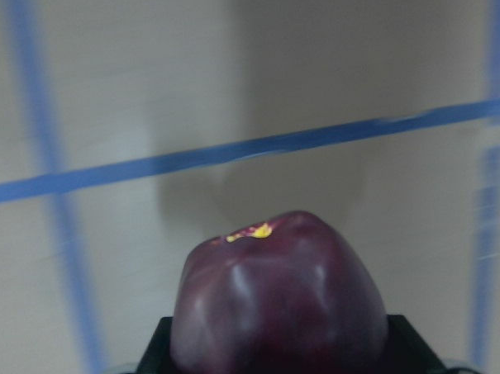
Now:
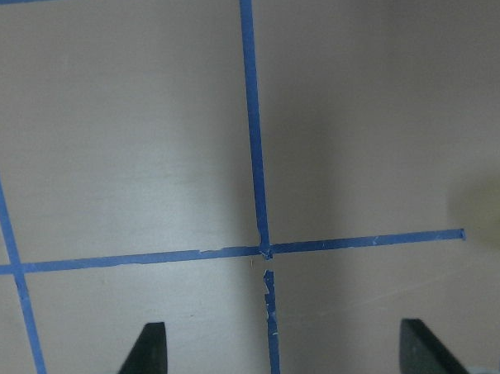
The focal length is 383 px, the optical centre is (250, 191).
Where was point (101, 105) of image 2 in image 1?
out of view
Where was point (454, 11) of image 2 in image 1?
out of view
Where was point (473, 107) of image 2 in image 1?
out of view
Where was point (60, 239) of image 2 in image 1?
[87, 129]
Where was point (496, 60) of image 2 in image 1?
out of view
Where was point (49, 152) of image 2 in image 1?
out of view
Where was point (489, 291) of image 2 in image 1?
out of view
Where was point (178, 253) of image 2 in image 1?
[298, 137]
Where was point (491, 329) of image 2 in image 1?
out of view
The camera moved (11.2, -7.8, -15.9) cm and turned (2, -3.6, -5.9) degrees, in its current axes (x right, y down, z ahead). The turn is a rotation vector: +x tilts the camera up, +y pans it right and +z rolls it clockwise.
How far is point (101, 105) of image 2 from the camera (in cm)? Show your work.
Same point in image 1: out of view, so can't triangulate
Depth by eye ≈ 33.6 cm
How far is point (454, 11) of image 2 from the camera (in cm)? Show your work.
Same point in image 1: out of view, so can't triangulate
Depth by eye ≈ 32.4 cm
